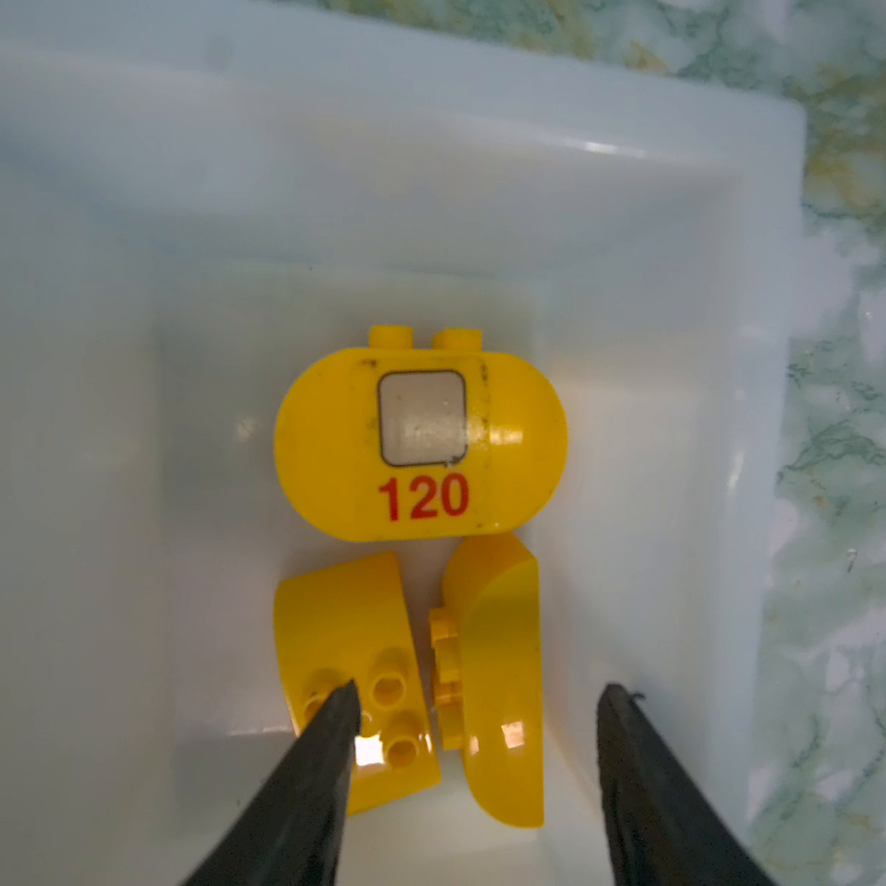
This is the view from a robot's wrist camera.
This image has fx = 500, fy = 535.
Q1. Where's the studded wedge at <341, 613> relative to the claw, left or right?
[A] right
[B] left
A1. [B]

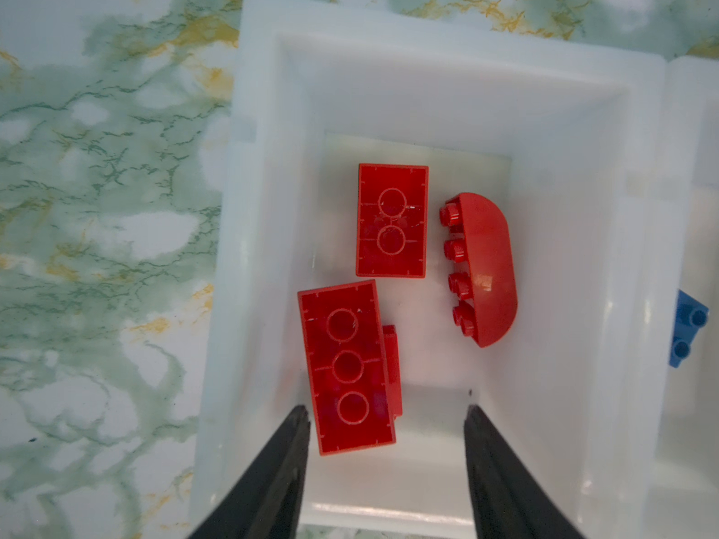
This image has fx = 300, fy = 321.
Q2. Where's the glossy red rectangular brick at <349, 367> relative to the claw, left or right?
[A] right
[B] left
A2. [B]

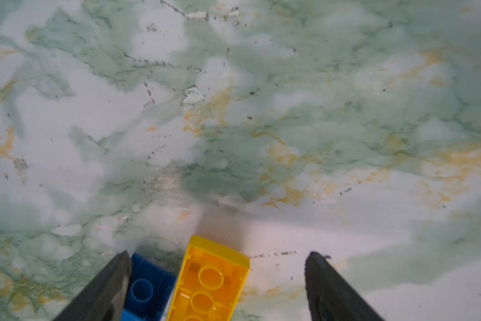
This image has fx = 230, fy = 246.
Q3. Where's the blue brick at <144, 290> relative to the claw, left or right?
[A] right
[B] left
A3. [B]

